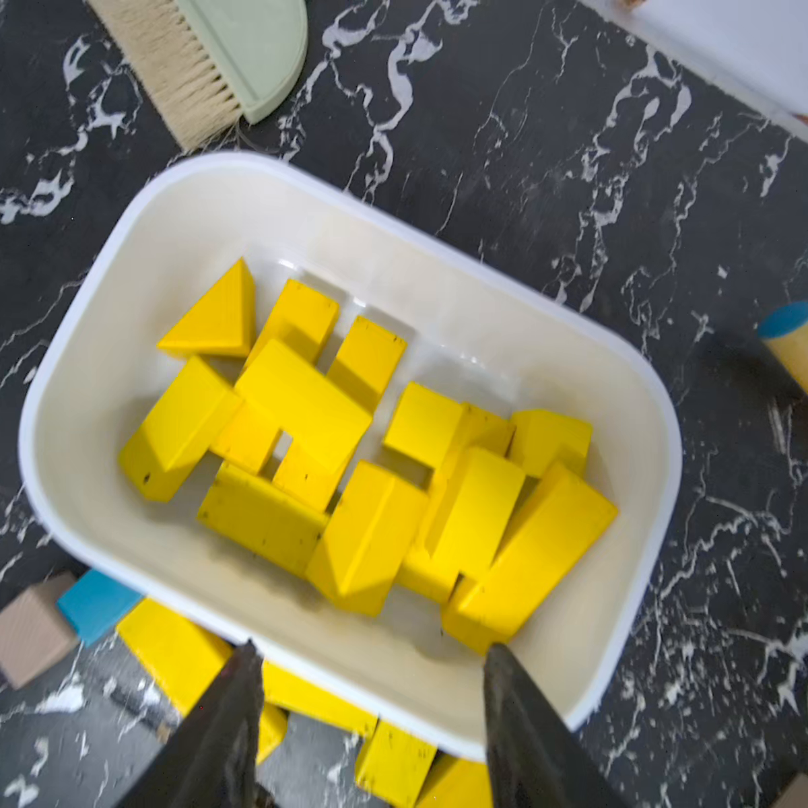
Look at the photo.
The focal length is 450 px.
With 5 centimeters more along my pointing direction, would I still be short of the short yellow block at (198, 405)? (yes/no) Yes
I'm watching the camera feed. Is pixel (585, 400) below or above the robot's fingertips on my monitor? Pixel (585, 400) appears above the robot's fingertips in the picture.
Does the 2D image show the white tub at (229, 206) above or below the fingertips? The white tub at (229, 206) appears above the fingertips in the 2D image.
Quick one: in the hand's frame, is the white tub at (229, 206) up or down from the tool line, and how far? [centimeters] Go 7.4 centimeters up.
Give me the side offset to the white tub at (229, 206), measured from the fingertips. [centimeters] 6.5 centimeters left or so.
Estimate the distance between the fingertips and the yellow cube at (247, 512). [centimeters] It measures 13.9 centimeters.
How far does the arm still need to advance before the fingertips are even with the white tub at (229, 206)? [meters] Something like 0.149 meters.
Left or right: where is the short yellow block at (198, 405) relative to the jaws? My answer: left.
